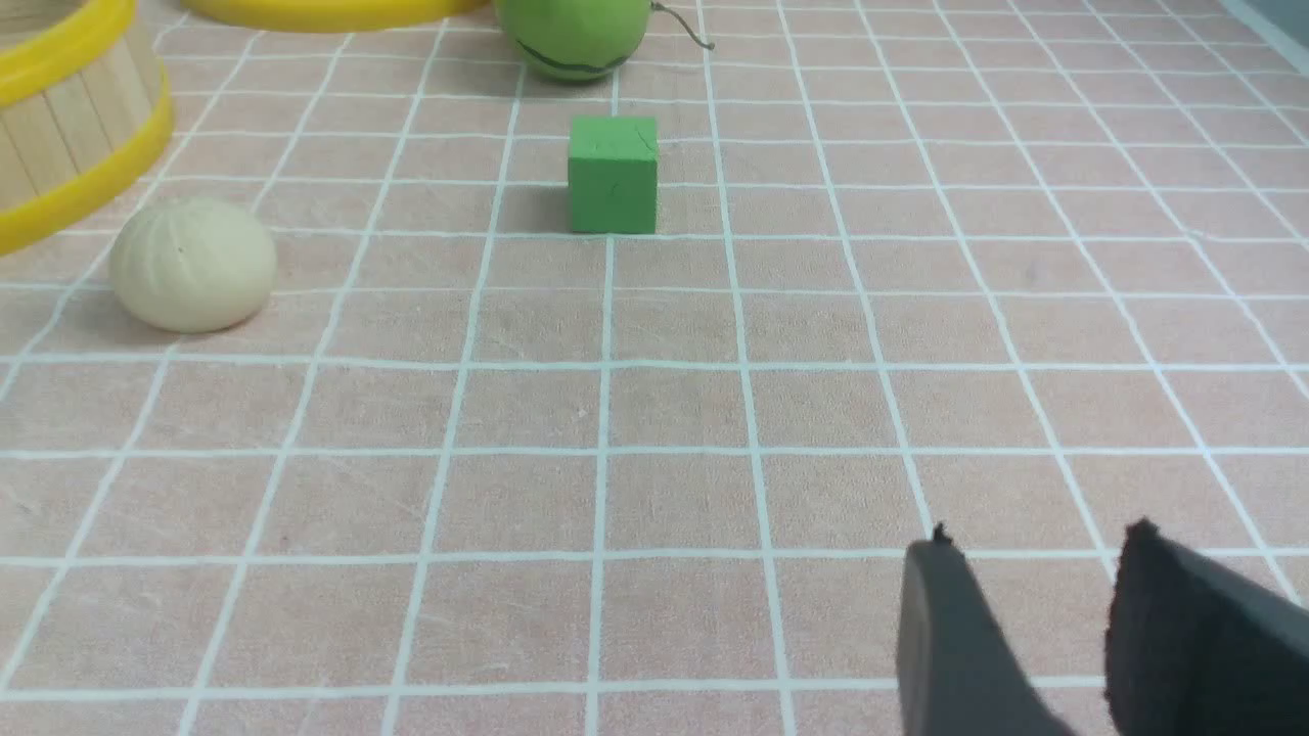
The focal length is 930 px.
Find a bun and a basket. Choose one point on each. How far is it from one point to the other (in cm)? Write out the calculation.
Bun: at (192, 265), depth ≈ 30.3 cm
Basket: at (61, 134), depth ≈ 35.1 cm
Offset across the image ≈ 9.3 cm
Depth offset = 35.1 - 30.3 = 4.8 cm
Straight-line distance = sqrt(offset across the image^2 + depth offset^2) = sqrt(9.3^2 + 4.8^2) = 10.5 cm
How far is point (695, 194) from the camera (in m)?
0.395
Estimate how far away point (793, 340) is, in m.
0.329
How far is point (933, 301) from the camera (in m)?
0.346
